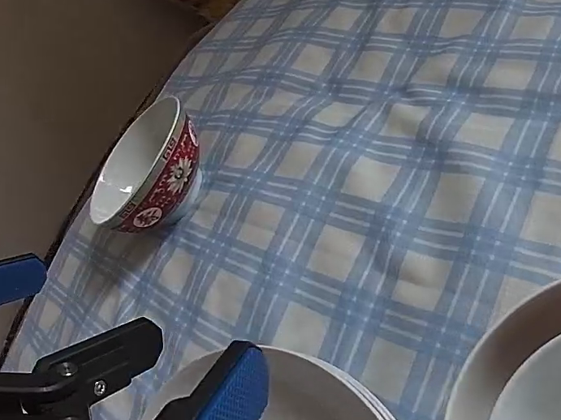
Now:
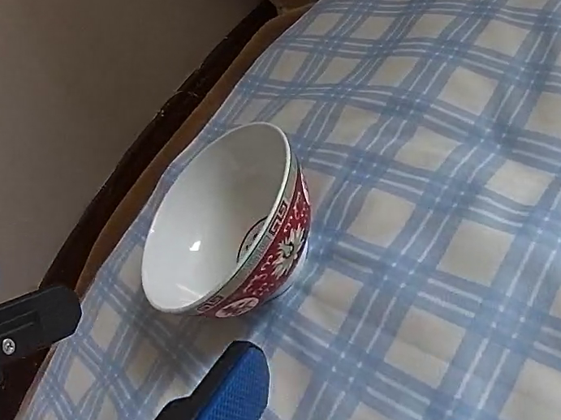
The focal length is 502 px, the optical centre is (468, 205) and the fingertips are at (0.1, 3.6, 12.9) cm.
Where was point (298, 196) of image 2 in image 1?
[185, 137]
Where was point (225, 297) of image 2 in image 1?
[135, 206]
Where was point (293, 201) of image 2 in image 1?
[180, 139]
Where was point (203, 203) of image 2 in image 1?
[134, 160]
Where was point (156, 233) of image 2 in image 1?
[101, 185]
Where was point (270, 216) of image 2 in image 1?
[162, 149]
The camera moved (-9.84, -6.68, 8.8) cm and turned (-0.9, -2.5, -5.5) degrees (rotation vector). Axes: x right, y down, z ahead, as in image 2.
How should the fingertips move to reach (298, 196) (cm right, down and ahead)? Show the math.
Same point in image 1: (185, 137)
Lens distortion: too large to triangulate
Depth by eye ~ 23.2 cm
Right of the camera ~ -8.2 cm
Down from the camera ~ -0.4 cm
From the fingertips = (right, down, depth) - fingertips = (-8.2, -0.4, 23.2) - (0.1, 3.6, 12.9) = (-8.3, -4.0, 10.3) cm
Between the fingers? no
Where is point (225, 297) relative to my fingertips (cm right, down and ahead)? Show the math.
Same point in image 1: (135, 206)
Lens distortion: too large to triangulate
Depth by eye ~ 20.6 cm
Right of the camera ~ -11.0 cm
Down from the camera ~ 4.2 cm
From the fingertips = (right, down, depth) - fingertips = (-11.0, 4.2, 20.6) - (0.1, 3.6, 12.9) = (-11.1, 0.6, 7.7) cm
Between the fingers? no
